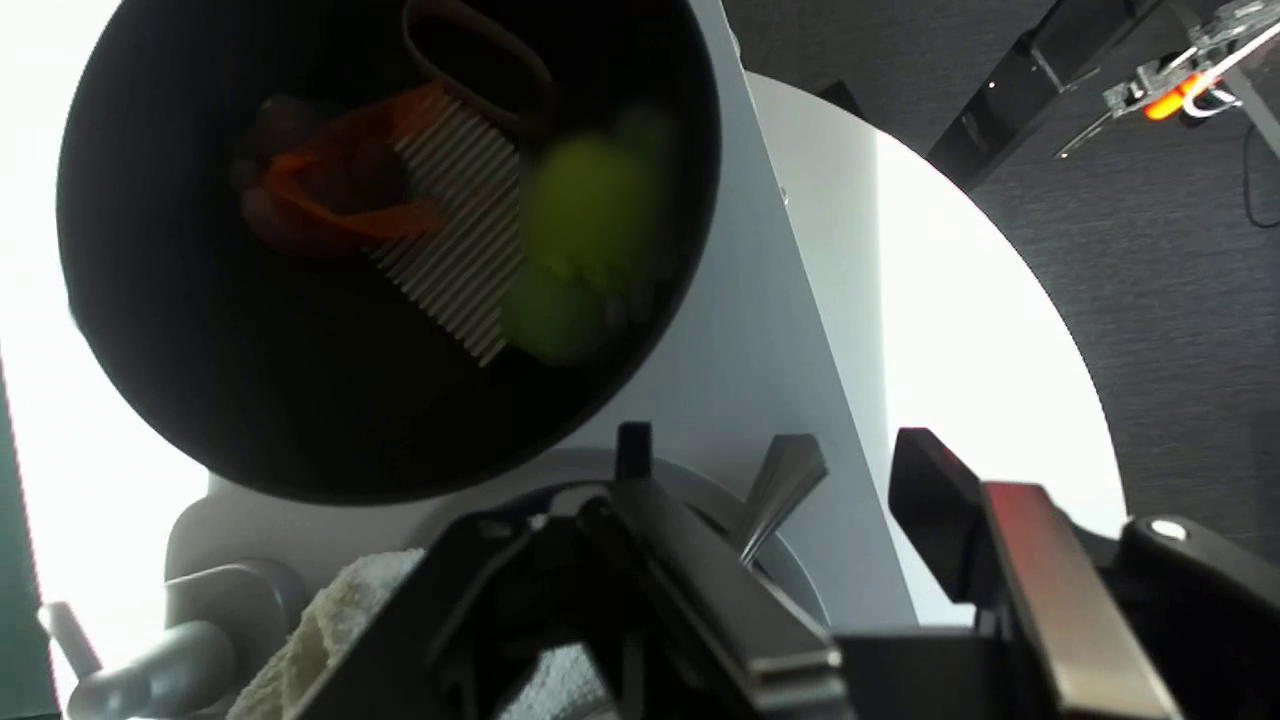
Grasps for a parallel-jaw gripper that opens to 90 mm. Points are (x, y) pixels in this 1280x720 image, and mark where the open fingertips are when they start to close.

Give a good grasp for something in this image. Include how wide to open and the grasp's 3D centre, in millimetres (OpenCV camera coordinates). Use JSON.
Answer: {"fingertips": [[730, 442], [827, 534]], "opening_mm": 44, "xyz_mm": [45, 42, 247]}

